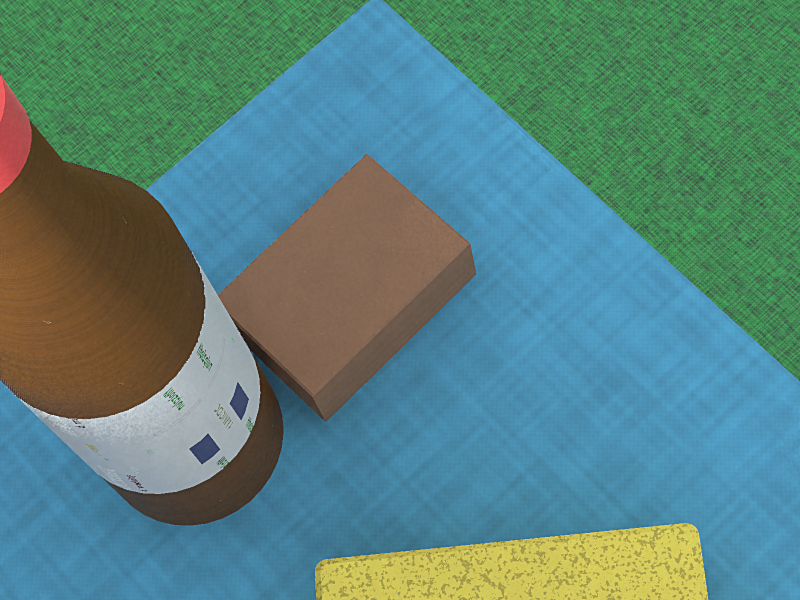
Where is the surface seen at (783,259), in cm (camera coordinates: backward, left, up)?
(-131.2, -29.2, 3.1)

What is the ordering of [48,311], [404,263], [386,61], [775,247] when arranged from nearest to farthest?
[48,311]
[404,263]
[386,61]
[775,247]

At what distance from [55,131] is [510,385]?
0.94 m

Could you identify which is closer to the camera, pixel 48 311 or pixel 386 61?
pixel 48 311

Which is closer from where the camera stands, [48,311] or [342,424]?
[48,311]

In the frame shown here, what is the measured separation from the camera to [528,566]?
0.50 m

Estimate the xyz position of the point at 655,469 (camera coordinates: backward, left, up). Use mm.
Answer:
(-541, -80, -53)

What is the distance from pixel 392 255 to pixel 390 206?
0.67 inches

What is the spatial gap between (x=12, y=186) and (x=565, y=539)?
216 mm

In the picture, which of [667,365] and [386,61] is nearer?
[667,365]

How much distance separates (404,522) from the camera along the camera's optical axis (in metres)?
0.54

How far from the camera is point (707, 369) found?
55.1 cm

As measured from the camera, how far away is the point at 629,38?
1.40m

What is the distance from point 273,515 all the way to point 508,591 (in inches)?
3.45

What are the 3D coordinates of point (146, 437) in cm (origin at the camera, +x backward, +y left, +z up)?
(-46.6, 6.9, -3.7)

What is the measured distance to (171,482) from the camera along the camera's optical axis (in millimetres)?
506

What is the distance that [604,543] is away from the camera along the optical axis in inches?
19.85

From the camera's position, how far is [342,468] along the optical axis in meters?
0.55

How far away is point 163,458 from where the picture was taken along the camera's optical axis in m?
0.48

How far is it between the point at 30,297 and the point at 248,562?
0.569ft

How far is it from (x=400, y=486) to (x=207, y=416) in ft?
0.30

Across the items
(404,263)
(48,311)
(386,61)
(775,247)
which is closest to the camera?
(48,311)

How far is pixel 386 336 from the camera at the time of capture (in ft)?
1.79
